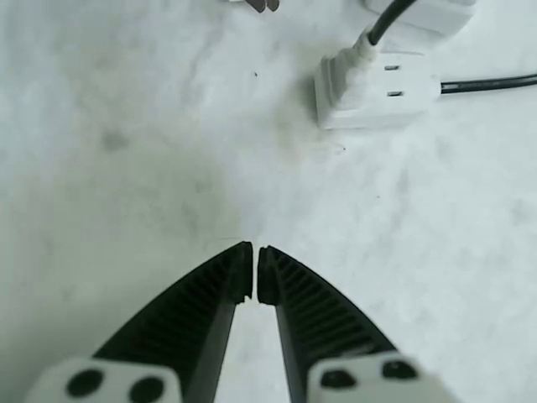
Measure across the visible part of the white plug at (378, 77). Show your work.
Actual span ≈ 5.6 cm
Edges: (314, 80), (433, 76)
Span in pixels = √((433 - 314)² + (80 - 76)²) = 119 px
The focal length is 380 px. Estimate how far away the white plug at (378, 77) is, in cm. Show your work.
Distance from the camera = focal length · actual span / span in pixels = 380 · 5.6 / 119 = 17.9 cm
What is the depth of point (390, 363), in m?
0.078
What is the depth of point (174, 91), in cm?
18.3
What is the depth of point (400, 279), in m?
0.172
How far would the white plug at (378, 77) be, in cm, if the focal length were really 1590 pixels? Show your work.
Distance from the camera = focal length · actual span / span in pixels = 1590 · 5.6 / 119 = 74.8 cm
